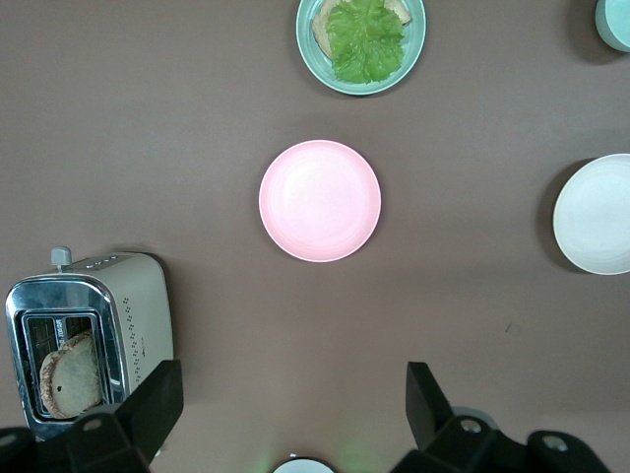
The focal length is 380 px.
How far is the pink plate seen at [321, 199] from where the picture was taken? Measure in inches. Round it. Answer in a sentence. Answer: The depth of the pink plate seen at [321, 199] is 25 in.
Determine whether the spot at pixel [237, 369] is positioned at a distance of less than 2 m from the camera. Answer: Yes.
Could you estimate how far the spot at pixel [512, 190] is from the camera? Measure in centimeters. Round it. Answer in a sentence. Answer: The spot at pixel [512, 190] sits 63 cm from the camera.
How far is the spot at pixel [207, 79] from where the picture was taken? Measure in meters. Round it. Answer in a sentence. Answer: The spot at pixel [207, 79] appears at a camera distance of 0.62 m.
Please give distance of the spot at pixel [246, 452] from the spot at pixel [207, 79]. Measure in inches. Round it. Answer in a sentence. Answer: The Euclidean distance from the spot at pixel [246, 452] to the spot at pixel [207, 79] measures 27 in.
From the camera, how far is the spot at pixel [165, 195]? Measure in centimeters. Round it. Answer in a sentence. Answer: The distance from the camera to the spot at pixel [165, 195] is 65 cm.
